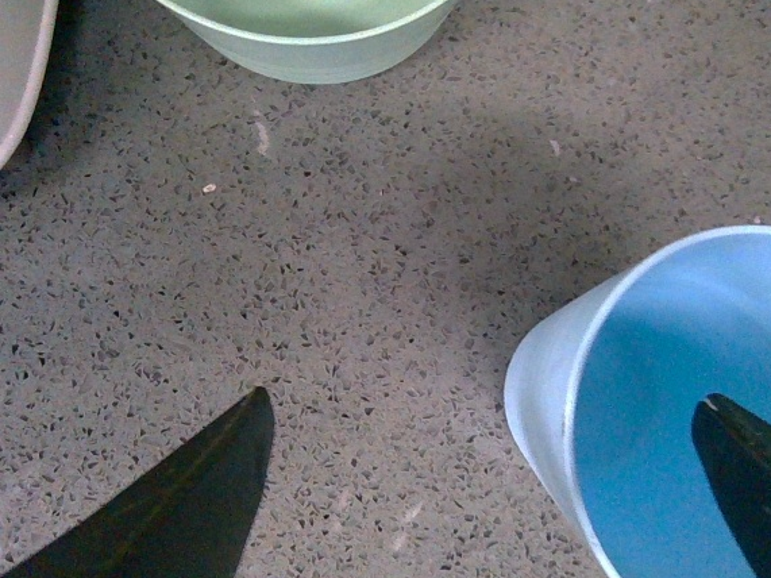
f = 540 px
The picture puts the green bowl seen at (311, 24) at a depth of eighteen centimetres.
For the TCP to aim directly at the green bowl, the required in-plane correction is five centimetres to the left and six centimetres up.
